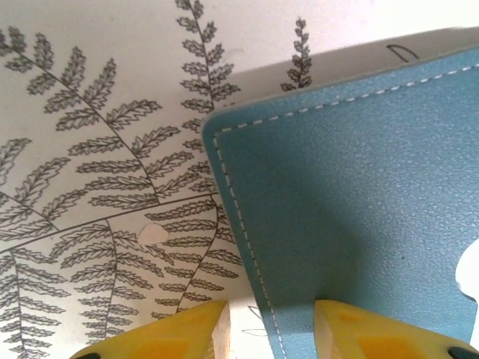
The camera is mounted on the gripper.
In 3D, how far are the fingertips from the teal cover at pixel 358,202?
I'd put it at 4.1 centimetres.
